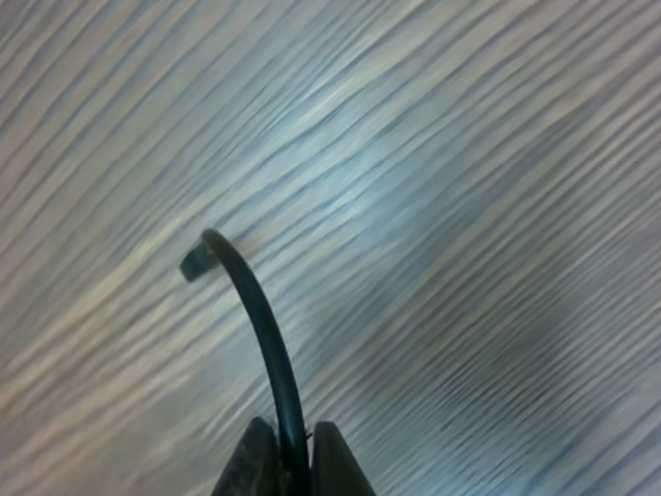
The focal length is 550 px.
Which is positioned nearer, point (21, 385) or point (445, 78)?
point (445, 78)

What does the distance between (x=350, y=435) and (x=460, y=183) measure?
0.347 feet

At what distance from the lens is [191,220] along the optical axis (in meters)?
0.219

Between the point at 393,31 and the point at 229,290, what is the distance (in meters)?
0.119

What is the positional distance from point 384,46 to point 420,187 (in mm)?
55

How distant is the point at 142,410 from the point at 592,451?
17.5 centimetres

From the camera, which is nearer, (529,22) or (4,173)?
(529,22)

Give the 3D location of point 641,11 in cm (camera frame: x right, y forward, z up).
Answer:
(11.2, 19.9, 8.5)

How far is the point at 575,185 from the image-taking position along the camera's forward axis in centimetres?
20.3

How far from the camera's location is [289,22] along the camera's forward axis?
213 millimetres

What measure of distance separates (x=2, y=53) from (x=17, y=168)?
5.0 cm

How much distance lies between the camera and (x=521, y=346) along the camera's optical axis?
20.7 centimetres

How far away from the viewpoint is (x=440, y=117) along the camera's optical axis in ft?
0.682

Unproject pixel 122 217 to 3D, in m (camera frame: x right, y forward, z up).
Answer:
(-0.086, 0.222, 0.013)

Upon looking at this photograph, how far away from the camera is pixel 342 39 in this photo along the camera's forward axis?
21.1cm

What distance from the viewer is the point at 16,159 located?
226 mm

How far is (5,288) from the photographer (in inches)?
8.99

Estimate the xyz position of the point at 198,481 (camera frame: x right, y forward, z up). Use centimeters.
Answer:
(-5.4, 22.2, -9.5)

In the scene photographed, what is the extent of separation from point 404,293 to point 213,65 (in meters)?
0.117

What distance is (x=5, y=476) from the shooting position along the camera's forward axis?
231mm

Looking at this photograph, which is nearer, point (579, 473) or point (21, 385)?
point (579, 473)
